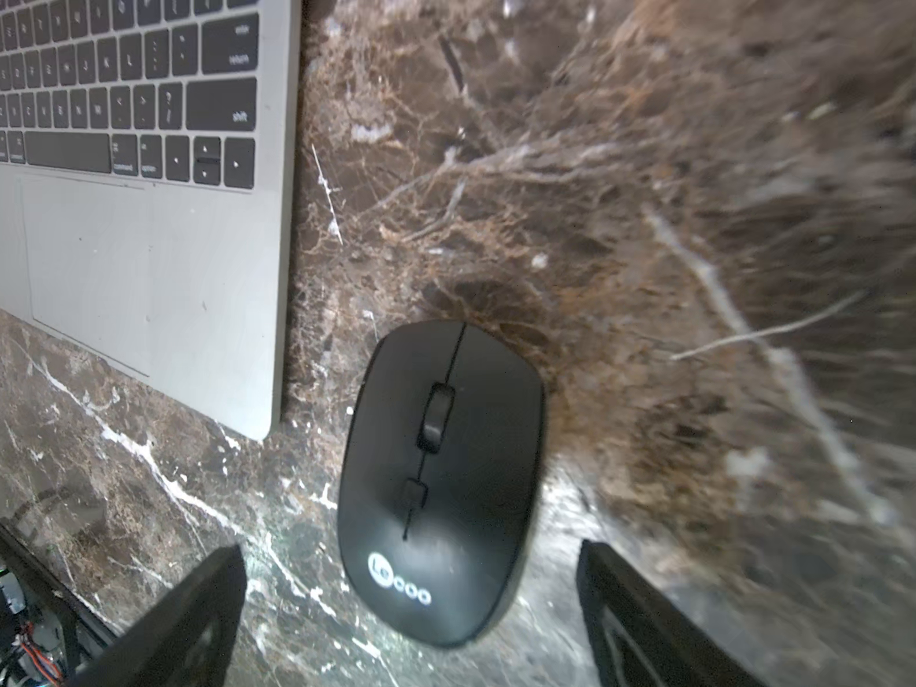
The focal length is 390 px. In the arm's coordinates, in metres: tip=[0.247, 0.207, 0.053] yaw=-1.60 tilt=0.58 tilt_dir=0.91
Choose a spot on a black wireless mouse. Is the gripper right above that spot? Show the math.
Black wireless mouse: at (440, 480)
Where the gripper would land: (433, 539)
Offset right in the picture ~ 0.002 m
Offset up in the picture ~ 0.015 m
Picture right, in the arm's axes = (cos(yaw), sin(yaw)) = (cos(-1.60), sin(-1.60)) = (-0.029, -1.000)
Picture up, in the arm's axes = (-sin(yaw), cos(yaw)) = (1.000, -0.029)
Move = offset right * picture right + offset up * picture up = 0.002 * (-0.029, -1.000) + 0.015 * (1.000, -0.029) = (0.015, -0.002) m
Target = tip + move = (0.247, 0.207) + (0.015, -0.002) = (0.262, 0.205) m
Distance to move = sqrt(0.015**2 + (-0.002)**2) = 0.015 m
Lined up (within 0.02 m)? 0.015 < 0.02, so yes
